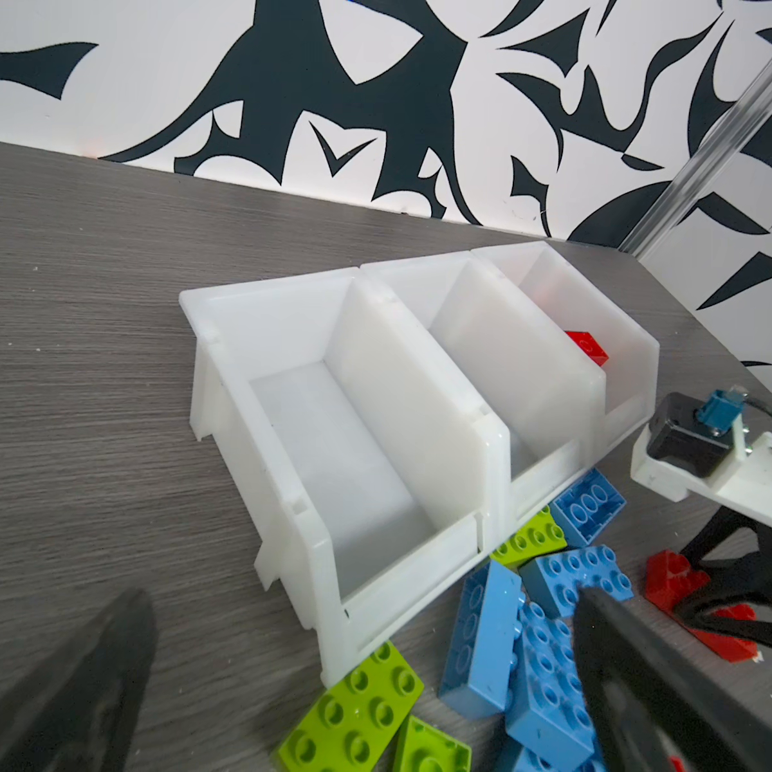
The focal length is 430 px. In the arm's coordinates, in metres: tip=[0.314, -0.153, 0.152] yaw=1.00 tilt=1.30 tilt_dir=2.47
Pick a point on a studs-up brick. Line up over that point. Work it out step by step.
Studs-up brick: at (486, 625)
Where the gripper would land: (250, 736)
Offset right in the image ≈ 0.107 m
Offset up in the image ≈ 0.040 m
Image right, in the arm's axes = (cos(yaw), sin(yaw)) = (cos(1.00), sin(1.00)) = (0.540, 0.841)
Image up, in the arm's axes = (-sin(yaw), cos(yaw)) = (-0.841, 0.540)
Move = offset right * image right + offset up * image up = 0.107 * (0.540, 0.841) + 0.040 * (-0.841, 0.540) = (0.024, 0.112) m
Target = tip + move = (0.314, -0.153) + (0.024, 0.112) = (0.338, -0.041) m
Length of the move = sqrt(0.024^2 + 0.112^2) = 0.115 m
Lined up before the move (within 0.02 m)? 0.115 >= 0.02, so no
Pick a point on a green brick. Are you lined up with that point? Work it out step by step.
Green brick: at (340, 738)
Where the gripper would land: (250, 736)
Offset right in the image ≈ 0.034 m
Offset up in the image ≈ -0.002 m
Image right, in the arm's axes = (cos(yaw), sin(yaw)) = (cos(1.00), sin(1.00)) = (0.540, 0.841)
Image up, in the arm's axes = (-sin(yaw), cos(yaw)) = (-0.841, 0.540)
Move = offset right * image right + offset up * image up = 0.034 * (0.540, 0.841) + (-0.002) * (-0.841, 0.540) = (0.020, 0.028) m
Target = tip + move = (0.314, -0.153) + (0.020, 0.028) = (0.334, -0.125) m
Length of the move = sqrt(0.020^2 + 0.028^2) = 0.034 m
Lined up (within 0.02 m)? 0.034 >= 0.02, so no
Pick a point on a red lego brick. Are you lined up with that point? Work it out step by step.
Red lego brick: at (675, 580)
Where the gripper would land: (250, 736)
Offset right in the image ≈ 0.268 m
Offset up in the image ≈ 0.083 m
Image right, in the arm's axes = (cos(yaw), sin(yaw)) = (cos(1.00), sin(1.00)) = (0.540, 0.841)
Image up, in the arm's axes = (-sin(yaw), cos(yaw)) = (-0.841, 0.540)
Move = offset right * image right + offset up * image up = 0.268 * (0.540, 0.841) + 0.083 * (-0.841, 0.540) = (0.075, 0.270) m
Target = tip + move = (0.314, -0.153) + (0.075, 0.270) = (0.389, 0.117) m
Length of the move = sqrt(0.075^2 + 0.270^2) = 0.280 m
Lined up (within 0.02 m)? 0.280 >= 0.02, so no
